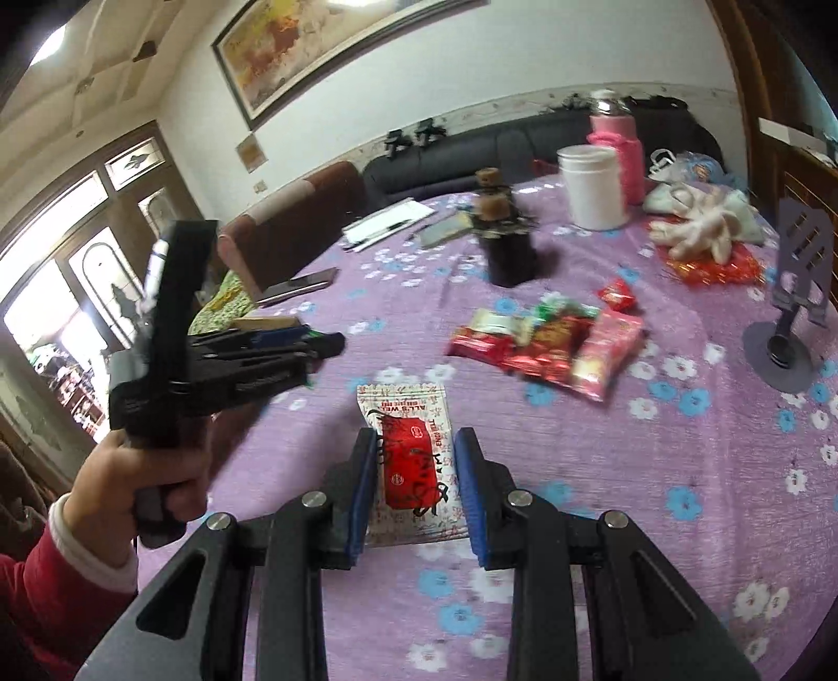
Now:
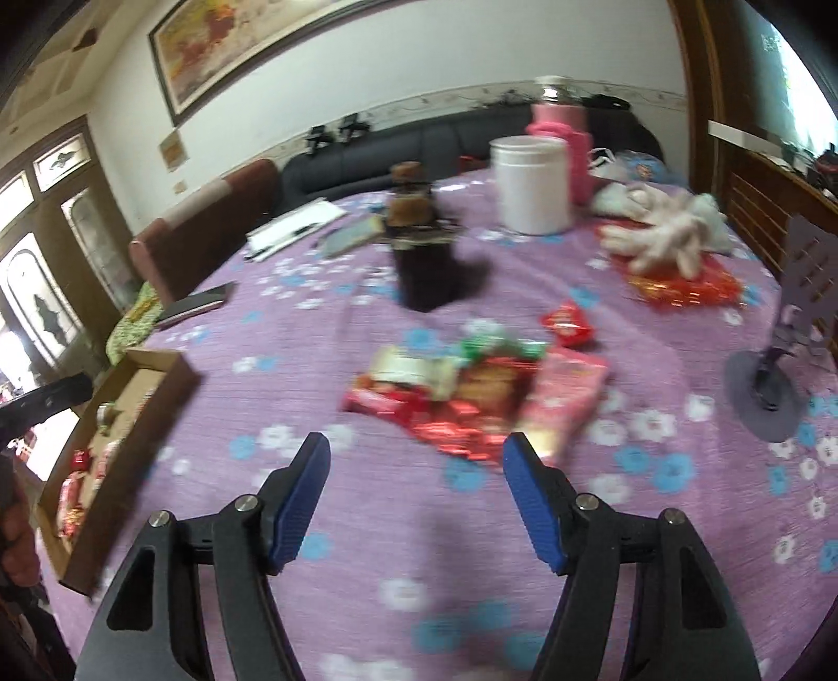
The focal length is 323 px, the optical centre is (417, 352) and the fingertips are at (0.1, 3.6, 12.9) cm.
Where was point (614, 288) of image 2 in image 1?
[657, 271]
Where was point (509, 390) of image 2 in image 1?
[572, 335]
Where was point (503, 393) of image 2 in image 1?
[568, 337]
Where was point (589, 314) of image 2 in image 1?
[633, 288]
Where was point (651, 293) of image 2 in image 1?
[683, 273]
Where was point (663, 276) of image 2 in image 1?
[698, 261]
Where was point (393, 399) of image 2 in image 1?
[486, 343]
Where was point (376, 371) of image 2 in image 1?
[473, 325]
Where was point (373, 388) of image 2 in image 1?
[471, 335]
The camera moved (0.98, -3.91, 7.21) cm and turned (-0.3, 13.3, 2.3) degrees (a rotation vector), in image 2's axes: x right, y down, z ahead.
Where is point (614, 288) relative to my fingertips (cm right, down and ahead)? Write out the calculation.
In image 1: (657, 271)
Lens distortion: too large to triangulate
Estimated depth: about 22.6 cm
Right of the camera: about 16.3 cm
Down from the camera: about -5.2 cm
From the fingertips = (right, down, depth) - fingertips = (16.3, -5.2, 22.6) - (0.1, 3.6, 12.9) = (16.2, -8.8, 9.7) cm
Would closing now pinch that exact spot? no
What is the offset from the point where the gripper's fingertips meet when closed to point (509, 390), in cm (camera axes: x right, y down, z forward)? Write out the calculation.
In image 1: (572, 335)
Lens distortion: small
With the camera's turn undone = (572, 335) rotated by (0.3, -13.3, -2.3) degrees = (487, 330)
Disparity in y = 330 - 390 = -60 px
Pixels from centre = 330 - 352 = -22 px
Depth = (focal length * move down - pixels from centre * move ahead) / disparity = (323 * (-3.91) - (-22) * 7.21) / (-60) = (-1262.93 - (-158.62)) / (-60) = -1104.31 / (-60) = 18.4 cm
Right of the camera: about 5.4 cm
Down from the camera: about 2.2 cm
From the fingertips = (right, down, depth) - fingertips = (5.4, 2.2, 18.4) - (0.1, 3.6, 12.9) = (5.3, -1.4, 5.5) cm
Would closing now pinch that exact spot? no
